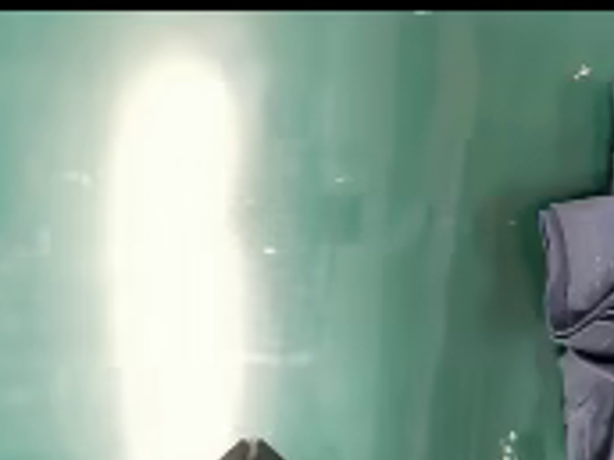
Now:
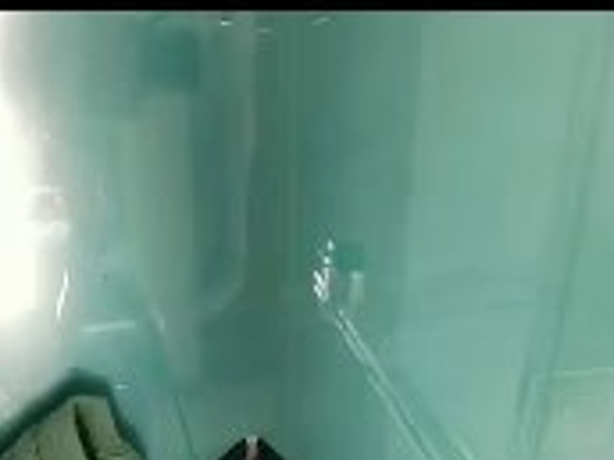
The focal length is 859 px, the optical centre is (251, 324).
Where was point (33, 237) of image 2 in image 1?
[281, 358]
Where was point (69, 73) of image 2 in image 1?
[325, 240]
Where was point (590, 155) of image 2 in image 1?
out of view
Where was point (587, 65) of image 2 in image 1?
out of view
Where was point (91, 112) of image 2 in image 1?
[337, 270]
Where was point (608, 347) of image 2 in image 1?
out of view
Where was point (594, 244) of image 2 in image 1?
out of view
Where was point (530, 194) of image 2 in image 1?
out of view
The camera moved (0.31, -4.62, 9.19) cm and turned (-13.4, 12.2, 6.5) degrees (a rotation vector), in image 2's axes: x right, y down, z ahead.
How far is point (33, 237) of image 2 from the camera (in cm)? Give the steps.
Same point in image 1: (281, 358)
Lens distortion: small
Without the rotation = (281, 358) rotated by (13.4, -12.2, -6.5) degrees = (87, 161)
Parallax in y = 161 − 237 = -76 px
Pixels from centre = 161 − 324 = -163 px
Depth = (focal length × move down − pixels from centre × move ahead) ÷ parallax = (859 × (-4.62) − (-163) × 9.19) ÷ (-76) = (-3968.58 − (-1497.97)) ÷ (-76) = -2470.61 ÷ (-76) = 32.5 cm
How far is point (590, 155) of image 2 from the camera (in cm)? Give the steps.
Same point in image 1: out of view, so can't triangulate
Depth by eye ≈ 35.1 cm
